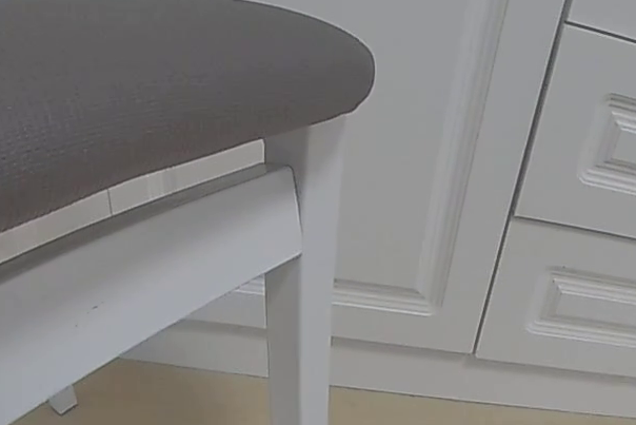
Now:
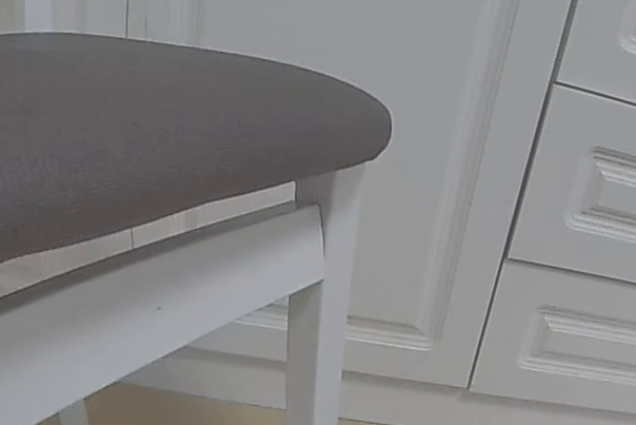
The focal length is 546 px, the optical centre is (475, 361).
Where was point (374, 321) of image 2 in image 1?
[372, 285]
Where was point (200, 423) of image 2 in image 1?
[193, 397]
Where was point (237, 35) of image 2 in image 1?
out of view
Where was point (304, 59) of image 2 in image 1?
[286, 3]
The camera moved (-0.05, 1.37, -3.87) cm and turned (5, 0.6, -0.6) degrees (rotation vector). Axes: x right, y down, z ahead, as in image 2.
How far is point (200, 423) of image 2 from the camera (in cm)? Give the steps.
In image 1: (193, 397)
Lens distortion: too large to triangulate
Depth by eye ≈ 62.9 cm
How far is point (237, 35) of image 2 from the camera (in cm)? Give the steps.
In image 1: out of view, so can't triangulate
Depth by eye ≈ 42.2 cm
